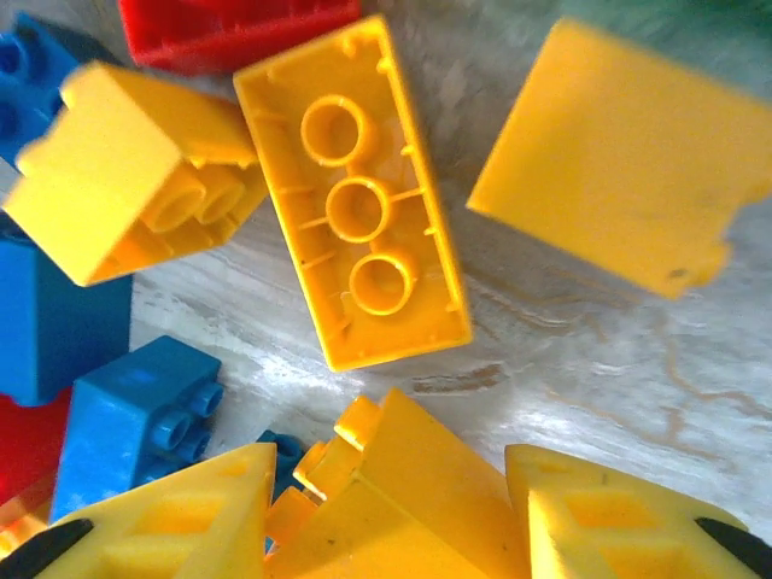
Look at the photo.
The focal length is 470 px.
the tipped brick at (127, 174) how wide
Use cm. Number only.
4.4
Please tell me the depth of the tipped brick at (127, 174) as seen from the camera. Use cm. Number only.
7.5
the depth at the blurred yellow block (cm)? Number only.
7.4
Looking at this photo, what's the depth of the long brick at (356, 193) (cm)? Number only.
9.9
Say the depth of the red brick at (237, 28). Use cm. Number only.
9.5
